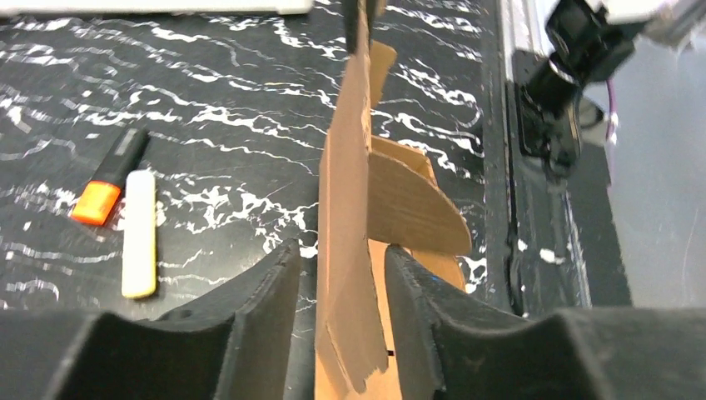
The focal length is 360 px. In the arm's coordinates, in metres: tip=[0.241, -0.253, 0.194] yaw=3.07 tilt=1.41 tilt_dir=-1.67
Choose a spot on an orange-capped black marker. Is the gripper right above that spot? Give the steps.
Orange-capped black marker: at (106, 185)
Where the gripper would land: (307, 331)
Gap right in the picture ≈ -0.186 m
Gap up in the picture ≈ 0.113 m
Picture right, in the arm's axes = (cos(yaw), sin(yaw)) = (cos(3.07), sin(3.07)) = (-0.997, 0.072)
Picture up, in the arm's axes = (-sin(yaw), cos(yaw)) = (-0.072, -0.997)
Move = gap right × picture right + gap up × picture up = -0.186 × (-0.997, 0.072) + 0.113 × (-0.072, -0.997) = (0.177, -0.126) m
Goal = tip + move = (0.241, -0.253) + (0.177, -0.126) = (0.418, -0.379) m
Length of the move = √(0.177² + (-0.126)²) = 0.217 m
Lined up (within 0.02 m)? 0.217 ≥ 0.02, so no
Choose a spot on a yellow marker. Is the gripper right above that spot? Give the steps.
Yellow marker: at (138, 242)
Where the gripper would land: (307, 331)
Gap right in the picture ≈ -0.145 m
Gap up in the picture ≈ 0.062 m
Picture right, in the arm's axes = (cos(yaw), sin(yaw)) = (cos(3.07), sin(3.07)) = (-0.997, 0.072)
Picture up, in the arm's axes = (-sin(yaw), cos(yaw)) = (-0.072, -0.997)
Move = gap right × picture right + gap up × picture up = -0.145 × (-0.997, 0.072) + 0.062 × (-0.072, -0.997) = (0.140, -0.072) m
Goal = tip + move = (0.241, -0.253) + (0.140, -0.072) = (0.381, -0.325) m
Length of the move = √(0.140² + (-0.072)²) = 0.157 m
Lined up (within 0.02 m)? 0.157 ≥ 0.02, so no
